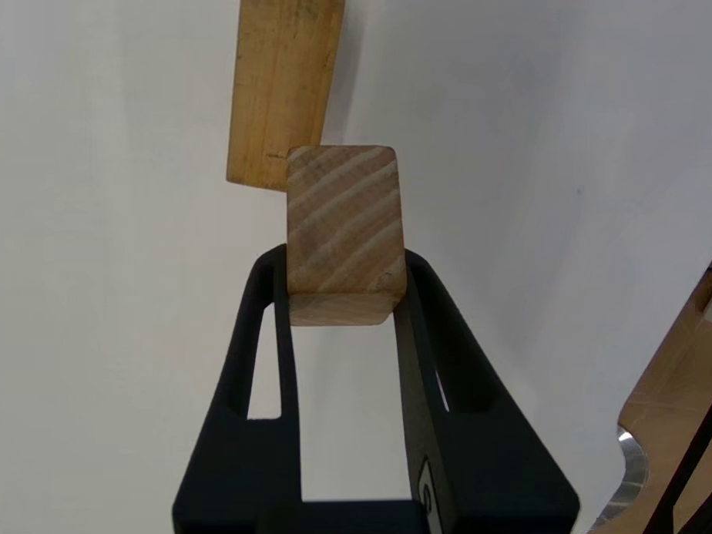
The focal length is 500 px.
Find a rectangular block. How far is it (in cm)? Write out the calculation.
Position in the image: (347, 264)
Edge pixels: (287, 236), (402, 236)
Size in the image = 402 - 287 = 115 px
Real size ≈ 2.5 cm
Distance from the camera = focal length * real size / size in the image = 500 * 2.5 / 115 = 10.9 cm
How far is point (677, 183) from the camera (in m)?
0.193
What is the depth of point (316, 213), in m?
0.110
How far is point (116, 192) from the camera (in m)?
0.224
